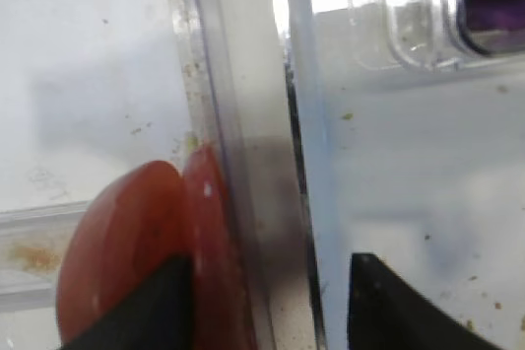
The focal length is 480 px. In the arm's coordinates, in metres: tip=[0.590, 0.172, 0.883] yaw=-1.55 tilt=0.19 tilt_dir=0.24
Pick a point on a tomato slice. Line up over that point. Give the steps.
Tomato slice: at (222, 303)
Going straight down, the gripper lands at: (275, 229)
Gap right in the picture ≈ -0.012 m
Gap up in the picture ≈ -0.001 m
Picture right, in the arm's axes = (cos(yaw), sin(yaw)) = (cos(-1.55), sin(-1.55)) = (0.021, -1.000)
Picture up, in the arm's axes = (-sin(yaw), cos(yaw)) = (1.000, 0.021)
Move = gap right * picture right + gap up * picture up = -0.012 * (0.021, -1.000) + (-0.001) * (1.000, 0.021) = (-0.001, 0.012) m
New position = tip + move = (0.590, 0.172) + (-0.001, 0.012) = (0.589, 0.184) m
Distance to move = sqrt((-0.001)^2 + 0.012^2) = 0.012 m
Lined up before moving (within 0.02 m)? 0.012 < 0.02, so yes
